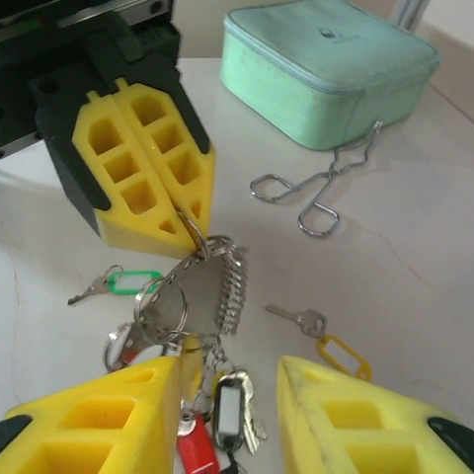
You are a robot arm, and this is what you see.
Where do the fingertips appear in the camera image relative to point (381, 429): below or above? above
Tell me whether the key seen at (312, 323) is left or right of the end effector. right
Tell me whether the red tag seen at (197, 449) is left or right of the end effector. left
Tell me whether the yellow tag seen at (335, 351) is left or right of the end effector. right
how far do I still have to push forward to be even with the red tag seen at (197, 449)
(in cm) 8.9 cm
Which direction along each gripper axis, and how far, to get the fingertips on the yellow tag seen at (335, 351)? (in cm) 8.7 cm right, 15.2 cm down, 17.2 cm forward
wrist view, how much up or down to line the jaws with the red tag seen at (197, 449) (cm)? 15.9 cm down
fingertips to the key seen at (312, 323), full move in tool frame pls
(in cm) 7.2 cm right, 14.2 cm down, 19.4 cm forward
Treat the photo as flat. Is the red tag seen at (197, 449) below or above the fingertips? below
